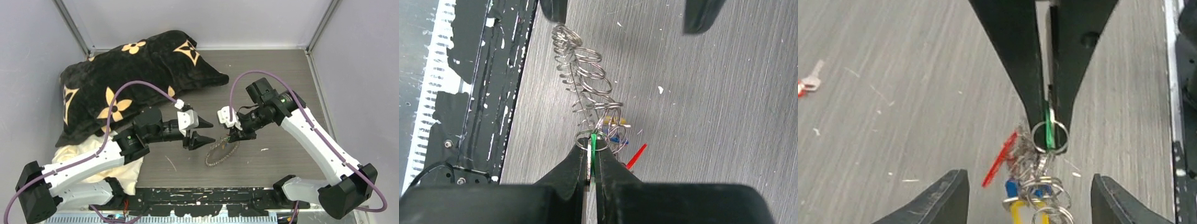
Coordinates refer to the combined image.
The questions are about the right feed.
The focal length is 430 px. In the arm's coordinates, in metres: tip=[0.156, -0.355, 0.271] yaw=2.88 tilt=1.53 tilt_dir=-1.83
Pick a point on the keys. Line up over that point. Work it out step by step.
Keys: at (1032, 187)
Where the gripper would land: (1027, 180)
Error right in the image ~ -0.005 m
Error up in the image ~ 0.037 m
Image right, in the arm's axes = (cos(yaw), sin(yaw)) = (cos(2.88), sin(2.88)) = (-0.966, 0.259)
Image up, in the arm's axes = (-sin(yaw), cos(yaw)) = (-0.259, -0.966)
Move = error right * image right + error up * image up = -0.005 * (-0.966, 0.259) + 0.037 * (-0.259, -0.966) = (-0.005, -0.037) m
Goal = tip + move = (0.156, -0.355) + (-0.005, -0.037) = (0.151, -0.392) m
Length of the move = sqrt((-0.005)**2 + (-0.037)**2) = 0.037 m
Lined up to begin with (within 0.02 m)? 0.037 >= 0.02, so no
